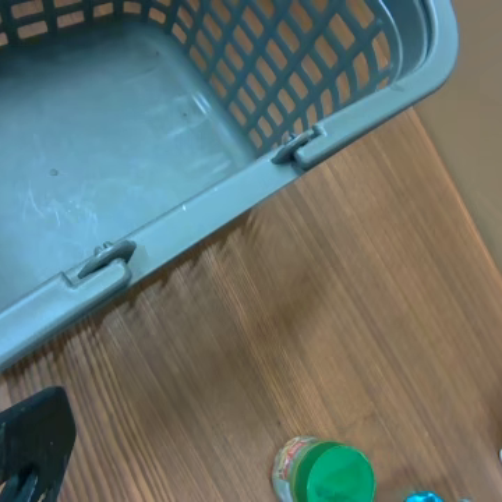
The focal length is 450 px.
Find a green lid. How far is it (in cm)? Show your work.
Location: (336, 476)
Edge pixels: (297, 472), (373, 472)
Span in pixels = 373 - 297 = 76 px
Real span ≈ 6.6 cm
Distance from the camera = focal length * real span / span in pixels = 450 * 6.6 / 76 = 39.1 cm
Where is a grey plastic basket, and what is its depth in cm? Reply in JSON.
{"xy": [75, 124], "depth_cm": 41.9}
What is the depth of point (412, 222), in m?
0.603
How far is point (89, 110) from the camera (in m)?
0.428
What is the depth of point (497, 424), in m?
0.569
